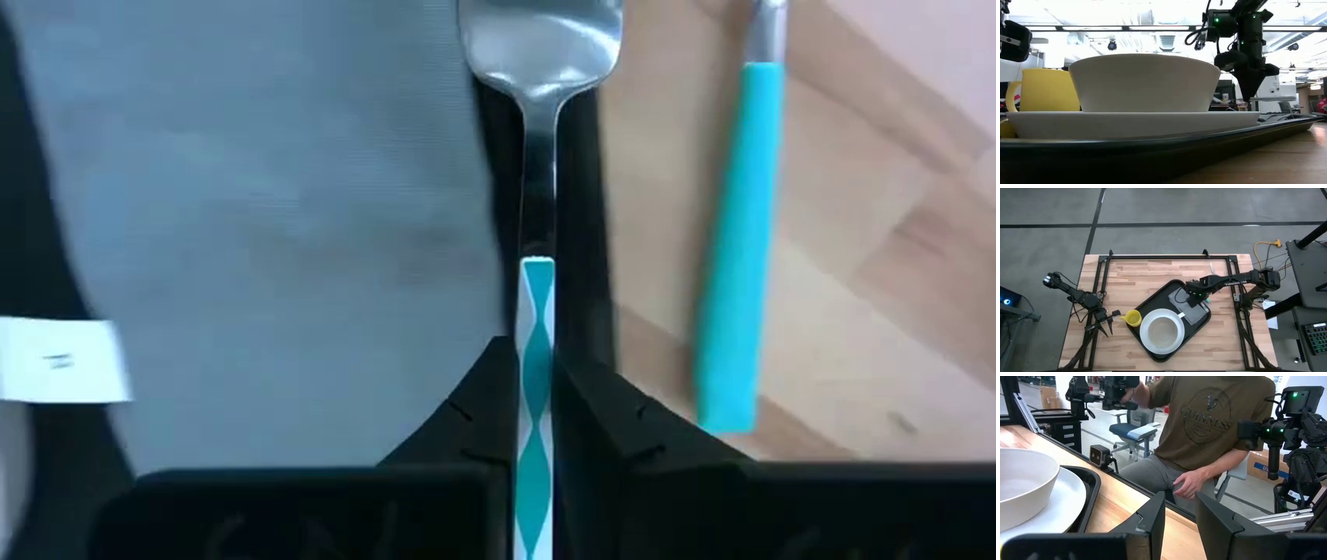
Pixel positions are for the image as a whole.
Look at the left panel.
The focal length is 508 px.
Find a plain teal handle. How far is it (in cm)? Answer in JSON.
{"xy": [733, 233], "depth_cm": 14.5}
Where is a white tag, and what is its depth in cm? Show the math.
Pixel: (56, 361)
Endpoints: (65, 321), (65, 403)
Size in pixels = 403 - 321 = 82 px
Real size ≈ 2.6 cm
Distance = focal length × real size / size in pixels = 508 × 2.6 / 82 = 16.1 cm
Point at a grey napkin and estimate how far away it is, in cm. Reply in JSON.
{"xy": [267, 202], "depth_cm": 14.4}
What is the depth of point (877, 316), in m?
0.161
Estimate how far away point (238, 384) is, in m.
0.159
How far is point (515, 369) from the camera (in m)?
0.089
